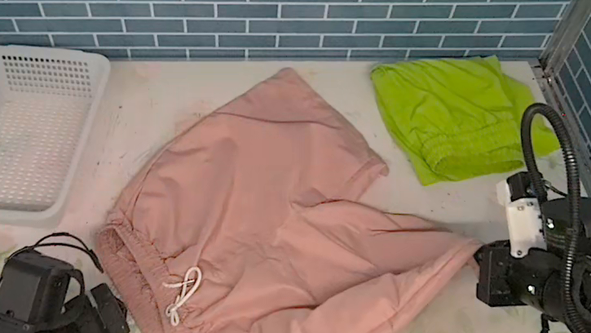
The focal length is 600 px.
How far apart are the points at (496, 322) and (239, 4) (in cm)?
71.5
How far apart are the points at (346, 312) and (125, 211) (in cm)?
40.1
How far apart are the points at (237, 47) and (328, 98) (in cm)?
22.6
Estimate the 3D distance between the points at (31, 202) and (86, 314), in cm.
41.1
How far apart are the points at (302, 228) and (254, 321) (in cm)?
17.2
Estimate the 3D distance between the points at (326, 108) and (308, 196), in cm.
21.9
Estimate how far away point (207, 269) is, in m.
0.923
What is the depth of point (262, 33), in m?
1.241
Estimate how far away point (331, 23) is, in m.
1.210
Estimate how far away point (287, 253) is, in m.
0.947
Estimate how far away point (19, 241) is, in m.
0.985
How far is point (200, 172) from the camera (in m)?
1.071
